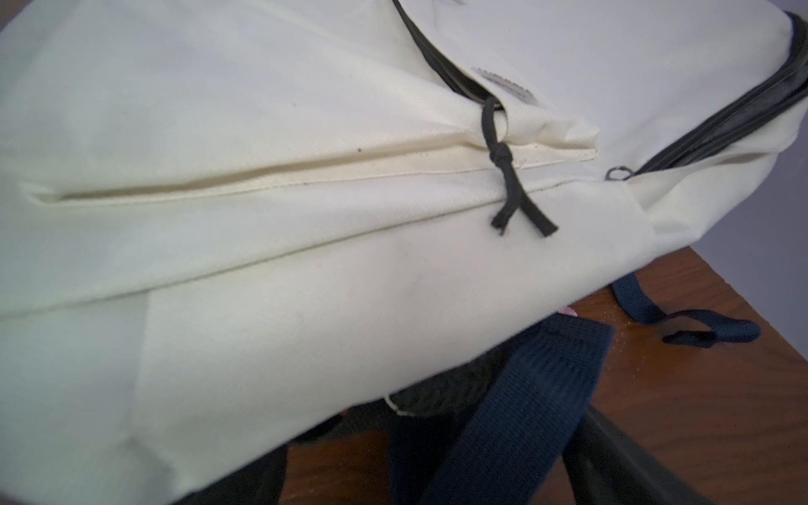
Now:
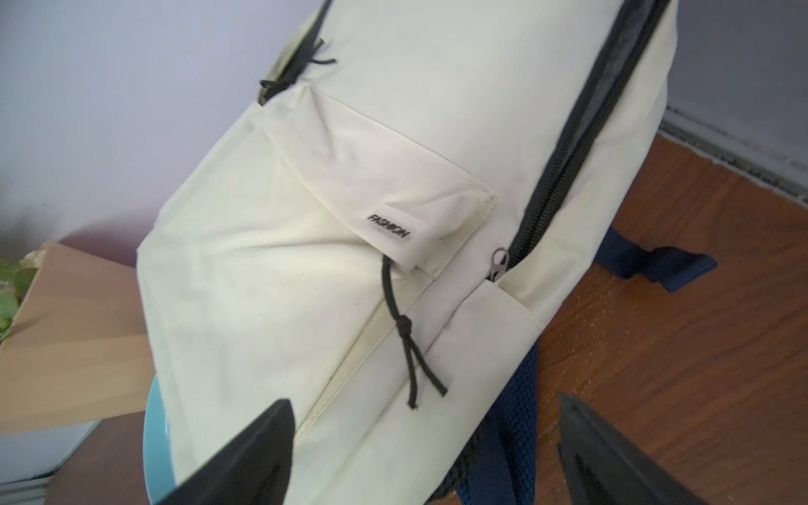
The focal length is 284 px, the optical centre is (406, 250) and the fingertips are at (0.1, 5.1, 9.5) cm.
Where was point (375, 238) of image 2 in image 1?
[490, 86]
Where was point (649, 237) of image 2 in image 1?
[669, 306]
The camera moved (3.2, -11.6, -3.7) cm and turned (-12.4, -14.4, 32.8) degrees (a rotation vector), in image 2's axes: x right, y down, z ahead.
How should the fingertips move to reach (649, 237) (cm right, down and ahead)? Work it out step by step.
Match in image 1: (669, 306)
Lens distortion: small
Corrected for the turn = (669, 306) rotated by (12.4, 14.4, -32.8) degrees = (825, 16)
Disparity in y = 16 - 237 = -221 px
Pixels from centre = 16 - 250 = -234 px
Depth = (focal length * move down - pixels from centre * move ahead) / disparity = (284 * (-11.6) - (-234) * (-3.7)) / (-221) = (-3294.4 - 865.8) / (-221) = -4160.2 / (-221) = 18.8 cm
Right of the camera = (x - centre x) * depth / focal length = (649 - 406) * 18.8 / 284 = 16.1 cm
Down from the camera = (y - centre y) * depth / focal length = (237 - 250) * 18.8 / 284 = -0.9 cm
Offset = (right, down, depth) - fingertips = (16.1, -0.9, 18.8) - (0.1, 5.1, 9.5) = (16.0, -6.0, 9.3) cm
Between the fingers? no
